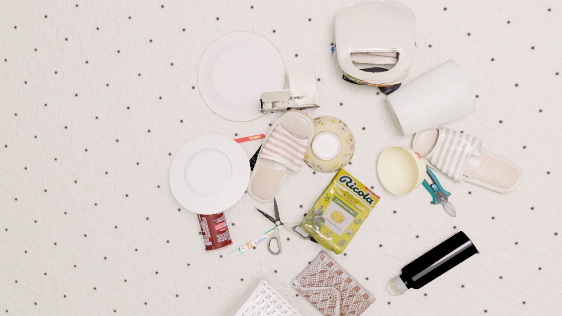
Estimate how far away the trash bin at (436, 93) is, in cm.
93.0
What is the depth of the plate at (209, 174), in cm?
100.7
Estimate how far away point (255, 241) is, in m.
1.040
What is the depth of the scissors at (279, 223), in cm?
102.3
